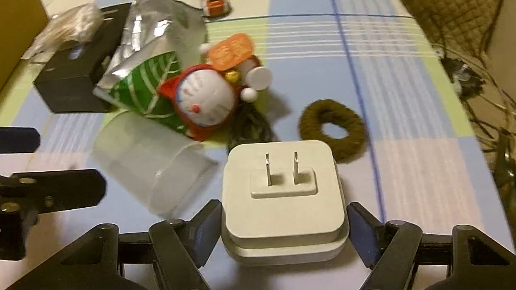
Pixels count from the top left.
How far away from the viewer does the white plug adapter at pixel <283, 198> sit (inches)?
5.1 in
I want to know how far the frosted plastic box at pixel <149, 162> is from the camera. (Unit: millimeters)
180 mm
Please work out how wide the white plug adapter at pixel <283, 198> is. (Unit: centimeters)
5.2 cm
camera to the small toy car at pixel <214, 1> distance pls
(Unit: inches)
13.1 in
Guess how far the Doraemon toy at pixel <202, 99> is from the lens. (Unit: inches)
7.7 in
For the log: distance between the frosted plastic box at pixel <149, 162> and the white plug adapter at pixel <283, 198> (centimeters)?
9.8 cm
